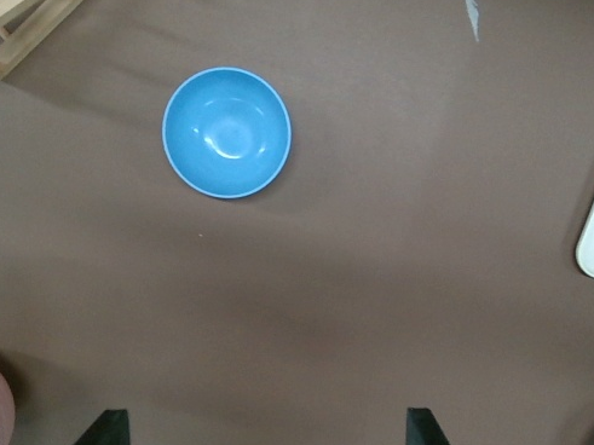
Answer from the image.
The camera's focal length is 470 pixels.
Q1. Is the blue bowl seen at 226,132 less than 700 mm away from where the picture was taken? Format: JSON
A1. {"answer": true}

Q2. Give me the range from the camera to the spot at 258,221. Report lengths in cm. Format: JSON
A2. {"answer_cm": 56.3}

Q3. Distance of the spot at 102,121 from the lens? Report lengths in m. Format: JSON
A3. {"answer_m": 0.545}

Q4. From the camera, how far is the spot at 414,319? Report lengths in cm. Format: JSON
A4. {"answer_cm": 58.2}

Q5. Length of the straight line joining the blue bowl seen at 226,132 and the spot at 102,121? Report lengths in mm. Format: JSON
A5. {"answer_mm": 147}

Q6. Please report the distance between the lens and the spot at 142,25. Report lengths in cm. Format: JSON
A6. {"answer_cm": 53.0}

